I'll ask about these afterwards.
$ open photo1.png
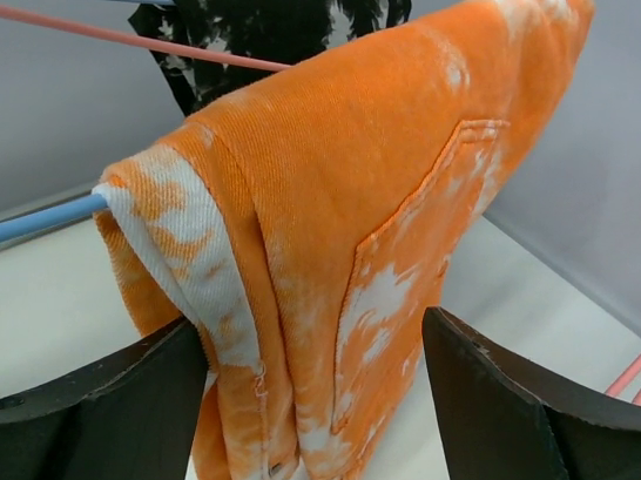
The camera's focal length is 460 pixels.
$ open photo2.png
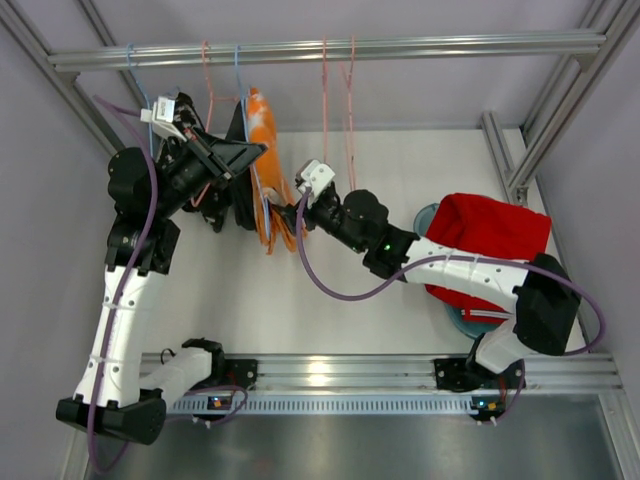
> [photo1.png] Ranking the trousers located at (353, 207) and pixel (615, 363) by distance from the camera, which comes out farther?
pixel (615, 363)
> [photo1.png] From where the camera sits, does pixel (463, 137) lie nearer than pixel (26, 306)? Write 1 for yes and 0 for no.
1
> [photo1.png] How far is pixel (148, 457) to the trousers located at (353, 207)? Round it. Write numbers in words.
nine centimetres
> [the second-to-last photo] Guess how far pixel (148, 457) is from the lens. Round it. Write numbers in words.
ten centimetres
